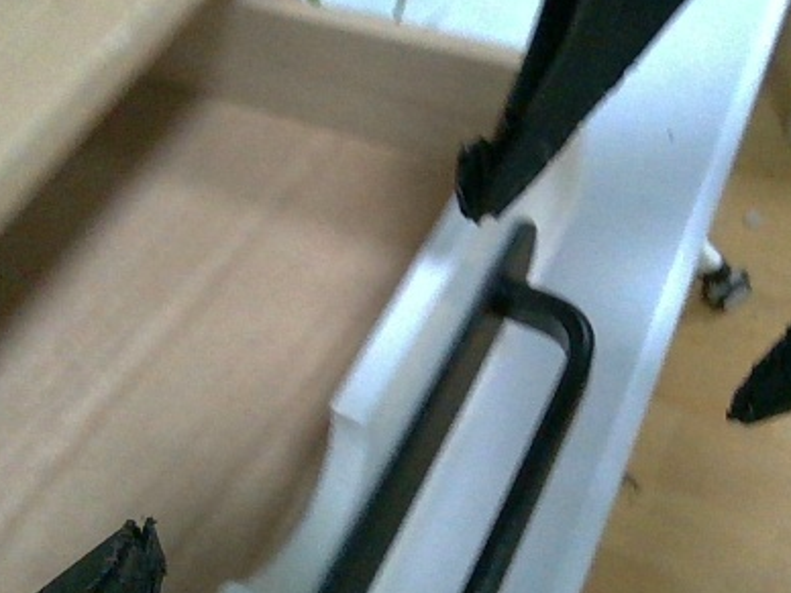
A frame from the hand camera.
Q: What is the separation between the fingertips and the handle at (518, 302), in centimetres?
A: 12.1
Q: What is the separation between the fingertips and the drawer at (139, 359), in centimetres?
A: 20.2
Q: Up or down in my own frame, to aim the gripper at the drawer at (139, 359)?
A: down
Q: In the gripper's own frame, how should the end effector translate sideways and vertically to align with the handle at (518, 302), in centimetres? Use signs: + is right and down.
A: (2.3, 2.5)
